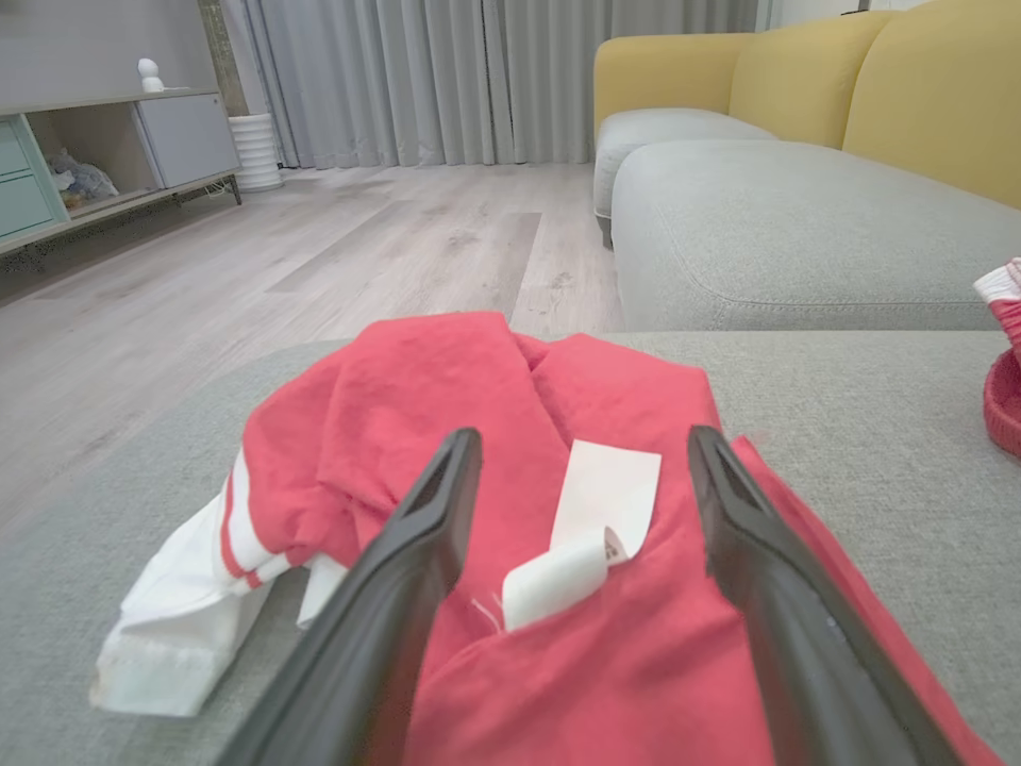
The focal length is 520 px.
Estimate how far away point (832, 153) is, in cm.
113.5
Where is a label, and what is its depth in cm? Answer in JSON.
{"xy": [600, 501], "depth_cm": 13.7}
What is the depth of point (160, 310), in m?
1.363
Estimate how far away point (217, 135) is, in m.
2.209
